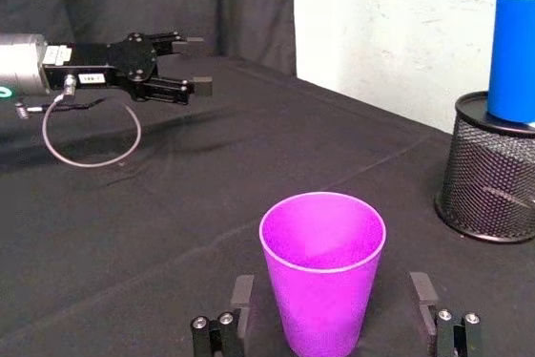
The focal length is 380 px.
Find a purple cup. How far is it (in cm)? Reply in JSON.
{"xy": [323, 273], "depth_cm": 16.1}
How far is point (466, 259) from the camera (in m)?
0.285
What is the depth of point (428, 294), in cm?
14.7
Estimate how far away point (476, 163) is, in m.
0.281
